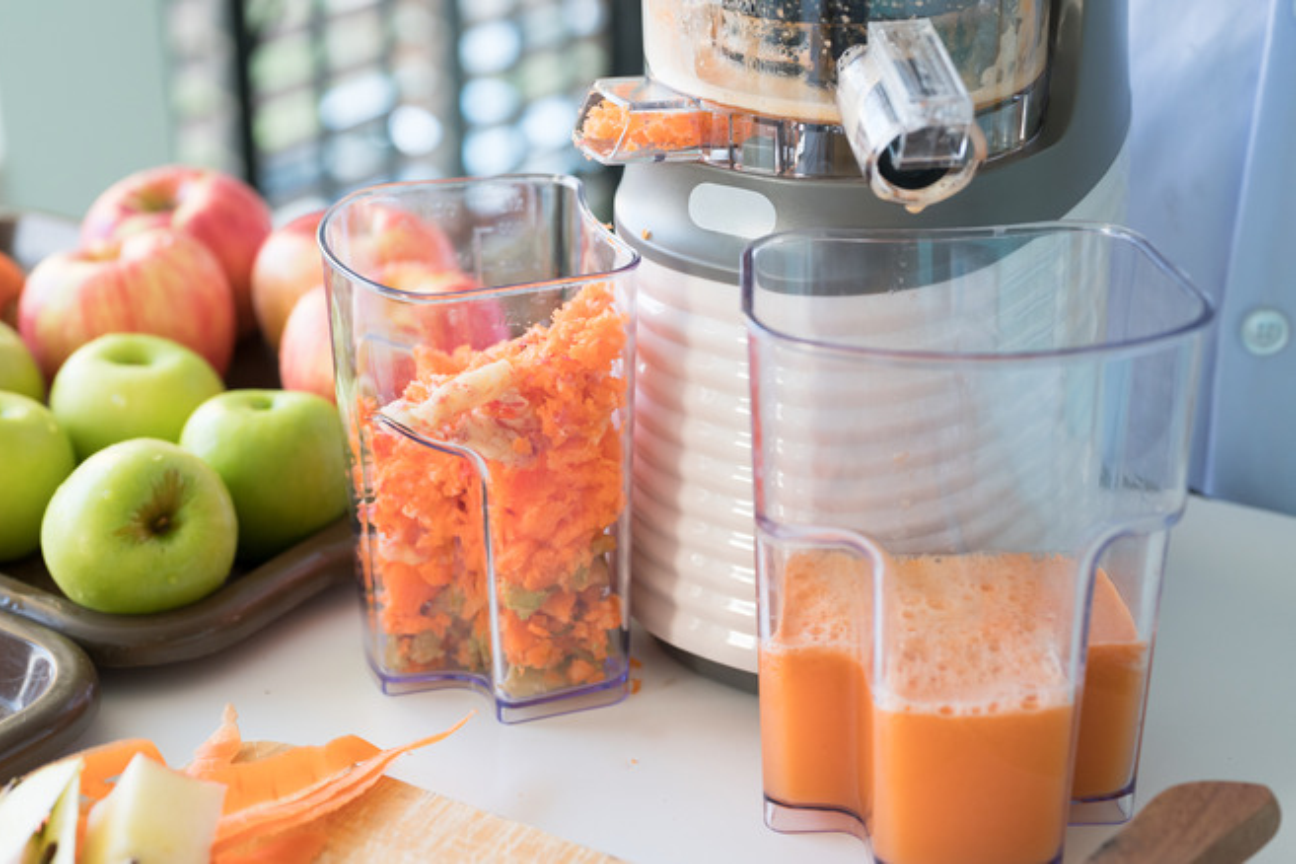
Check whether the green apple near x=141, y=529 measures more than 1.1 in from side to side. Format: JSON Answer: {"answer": true}
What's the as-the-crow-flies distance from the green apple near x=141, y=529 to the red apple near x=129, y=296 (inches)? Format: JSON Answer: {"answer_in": 7.5}
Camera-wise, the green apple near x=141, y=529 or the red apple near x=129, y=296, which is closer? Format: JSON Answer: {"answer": "green apple"}
